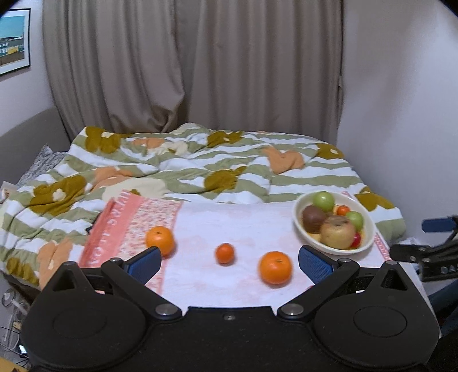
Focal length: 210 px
**Suppose you trimmed away the right half of the picture. Would most of the bowl seen at (x=304, y=200) remain?
A) yes B) no**
B

**If this photo were printed mirror-reversed across a two-page spread, which page would the bowl seen at (x=304, y=200) be on, left or right?
A) right B) left**
B

